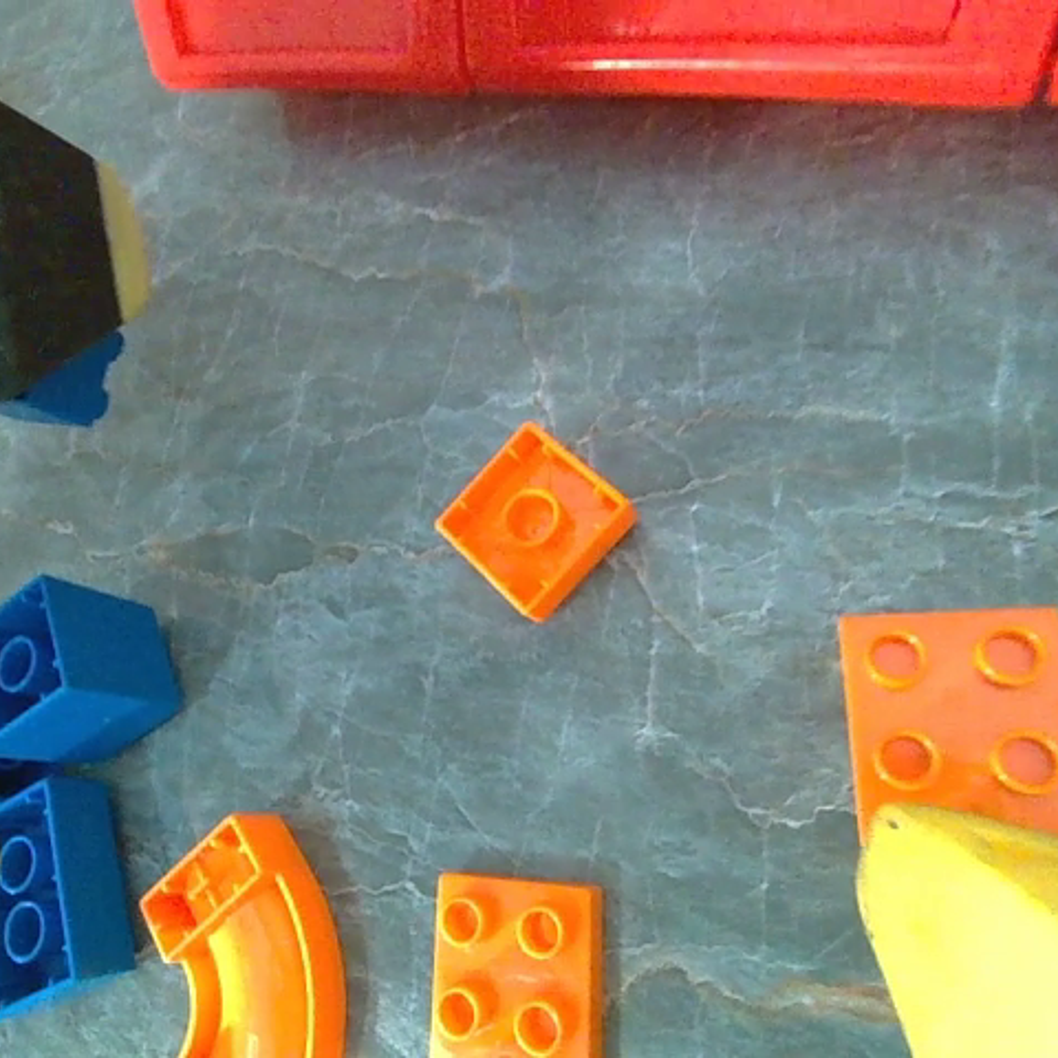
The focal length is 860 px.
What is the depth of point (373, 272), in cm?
24.7
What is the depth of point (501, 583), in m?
0.18
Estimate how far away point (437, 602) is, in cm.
20.5
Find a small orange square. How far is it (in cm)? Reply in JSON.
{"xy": [534, 521], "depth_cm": 18.9}
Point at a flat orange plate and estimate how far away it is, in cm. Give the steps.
Position in the image: (516, 962)
Opposite edges: (433, 965), (605, 965)
Apparent span = 605 − 433 = 172 px
Actual span ≈ 3.3 cm
Depth = focal length × actual span ÷ apparent span = 860 × 3.3 ÷ 172 = 16.5 cm
